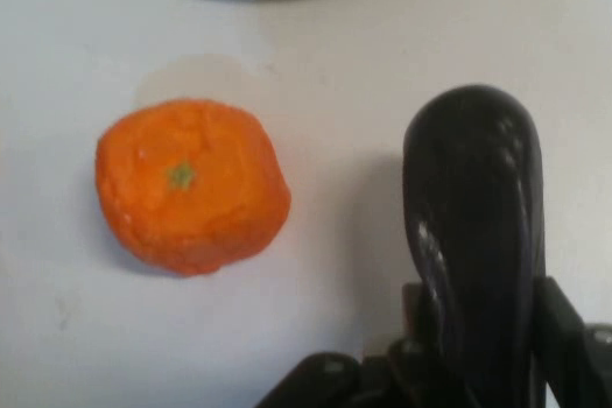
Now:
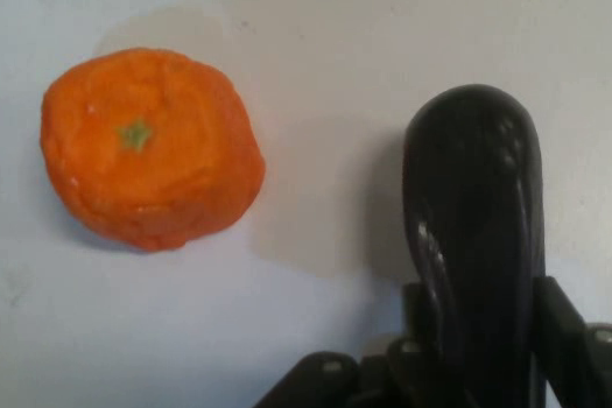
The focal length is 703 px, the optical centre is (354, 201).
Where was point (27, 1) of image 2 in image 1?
[73, 50]
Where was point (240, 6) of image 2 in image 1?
[266, 52]
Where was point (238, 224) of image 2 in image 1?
[267, 250]
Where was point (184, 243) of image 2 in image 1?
[219, 267]
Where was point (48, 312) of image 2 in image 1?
[96, 333]
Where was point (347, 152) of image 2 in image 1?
[365, 183]
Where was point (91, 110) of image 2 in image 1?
[142, 154]
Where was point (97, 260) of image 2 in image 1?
[140, 285]
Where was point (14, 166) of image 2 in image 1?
[64, 200]
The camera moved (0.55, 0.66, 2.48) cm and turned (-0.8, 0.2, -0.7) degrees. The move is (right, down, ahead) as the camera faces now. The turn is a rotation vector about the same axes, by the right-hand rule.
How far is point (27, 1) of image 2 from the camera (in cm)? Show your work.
In image 1: (73, 50)
Lens distortion: small
With the camera's turn undone = (73, 50) rotated by (0.8, -0.2, 0.7) degrees = (71, 36)
Shift in x = 71 - 27 = 44 px
Pixels from centre = 71 - 354 = -283 px
Depth = (focal length × move right - pixels from centre × move ahead) / shift = (703 × 0.55 - (-283) × 2.48) / 44 = (386.65 - (-701.84)) / 44 = 1088.49 / 44 = 24.7 cm
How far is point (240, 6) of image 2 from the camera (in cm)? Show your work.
In image 1: (266, 52)
Lens distortion: small
With the camera's turn undone = (266, 52) rotated by (0.8, -0.2, 0.7) degrees = (265, 41)
Shift in y = 41 - 6 = 35 px
Pixels from centre = 41 - 201 = -160 px
Depth = (focal length × move down - pixels from centre × move ahead) / shift = (703 × 0.66 - (-160) × 2.48) / 35 = (463.98 - (-396.8)) / 35 = 860.78 / 35 = 24.6 cm
